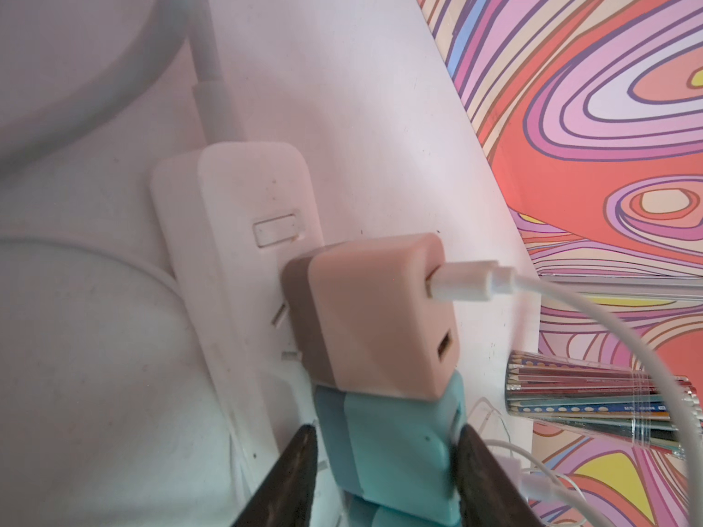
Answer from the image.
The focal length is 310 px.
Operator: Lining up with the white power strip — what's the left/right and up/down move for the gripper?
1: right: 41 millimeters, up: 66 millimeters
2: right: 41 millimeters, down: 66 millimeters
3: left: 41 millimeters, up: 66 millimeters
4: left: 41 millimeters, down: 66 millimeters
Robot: 3
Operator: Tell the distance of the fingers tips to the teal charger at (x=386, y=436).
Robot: 2 millimeters
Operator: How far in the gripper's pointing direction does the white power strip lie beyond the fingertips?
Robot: 22 millimeters
